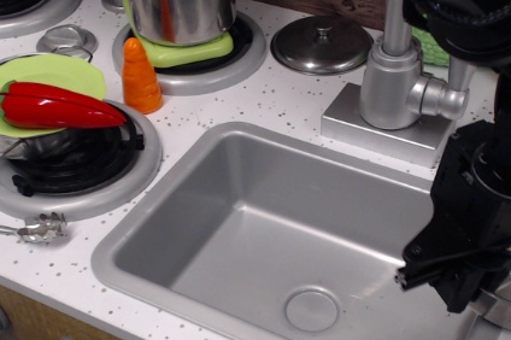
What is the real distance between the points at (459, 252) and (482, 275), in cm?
5.2
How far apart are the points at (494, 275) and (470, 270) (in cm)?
2.8
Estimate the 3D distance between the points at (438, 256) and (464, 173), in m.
0.04
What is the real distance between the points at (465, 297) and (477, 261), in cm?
2.8
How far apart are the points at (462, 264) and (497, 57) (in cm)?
17.0
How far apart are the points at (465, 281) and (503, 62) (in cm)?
16.1
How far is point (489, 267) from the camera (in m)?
0.41
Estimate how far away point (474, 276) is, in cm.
39.7
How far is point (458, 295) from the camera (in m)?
0.41
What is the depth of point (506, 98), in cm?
34.3
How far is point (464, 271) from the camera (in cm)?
39.0
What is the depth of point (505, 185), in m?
0.35
